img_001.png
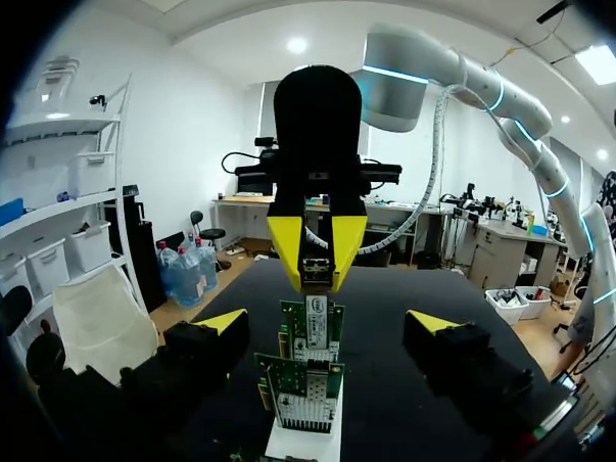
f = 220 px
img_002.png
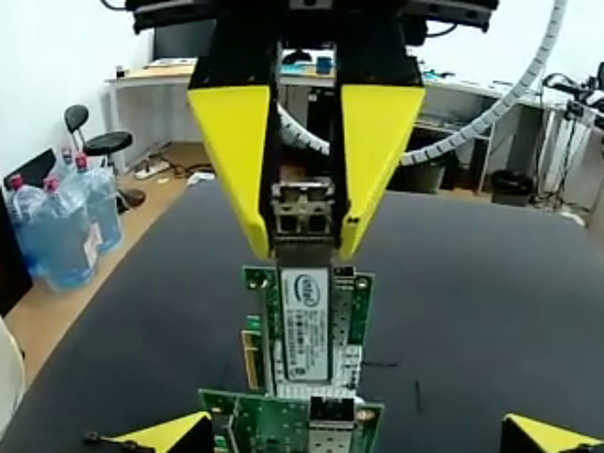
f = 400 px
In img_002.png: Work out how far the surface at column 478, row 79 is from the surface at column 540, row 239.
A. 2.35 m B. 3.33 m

A

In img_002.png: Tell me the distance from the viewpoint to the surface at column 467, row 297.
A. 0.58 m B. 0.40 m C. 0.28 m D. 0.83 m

B

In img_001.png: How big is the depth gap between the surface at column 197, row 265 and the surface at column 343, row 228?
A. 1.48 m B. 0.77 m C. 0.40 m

A

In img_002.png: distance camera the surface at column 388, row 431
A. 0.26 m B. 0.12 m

A

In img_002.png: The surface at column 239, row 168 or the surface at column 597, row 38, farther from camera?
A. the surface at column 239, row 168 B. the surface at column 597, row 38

B

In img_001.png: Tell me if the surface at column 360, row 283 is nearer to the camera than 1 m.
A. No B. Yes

B

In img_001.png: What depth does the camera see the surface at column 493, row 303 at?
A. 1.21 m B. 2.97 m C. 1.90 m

A

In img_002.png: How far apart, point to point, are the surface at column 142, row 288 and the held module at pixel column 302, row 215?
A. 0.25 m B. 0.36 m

B

